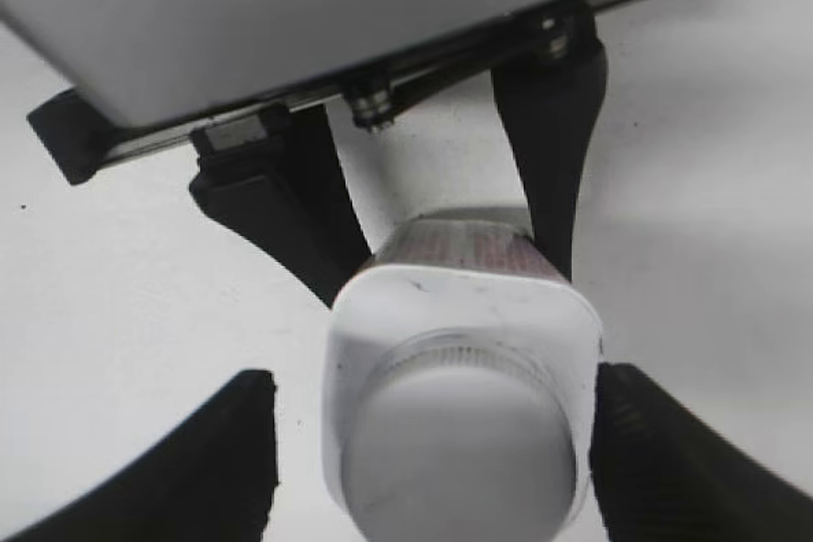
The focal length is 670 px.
[request] How far is the bottle laterally from where the fingertips are in mm?
[reply] right: 5
[request] Compute the distance from the fingertips to the white ribbed cap. I need it in mm.
[reply] 12
[request] From what the wrist cam shows, up or down to be dead-on the bottle?
[reply] up
